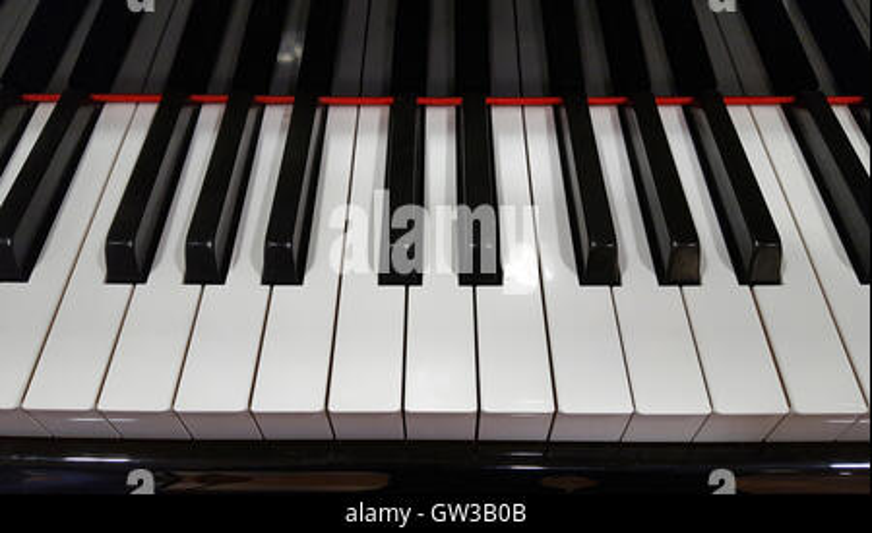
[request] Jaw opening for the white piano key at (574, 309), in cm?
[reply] My estimate is 2.3 centimetres.
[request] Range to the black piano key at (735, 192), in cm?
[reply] About 43.0 centimetres from the camera.
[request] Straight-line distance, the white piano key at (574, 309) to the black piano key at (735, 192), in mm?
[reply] I get 83 millimetres.
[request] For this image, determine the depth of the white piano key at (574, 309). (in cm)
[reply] That's 40.7 centimetres.
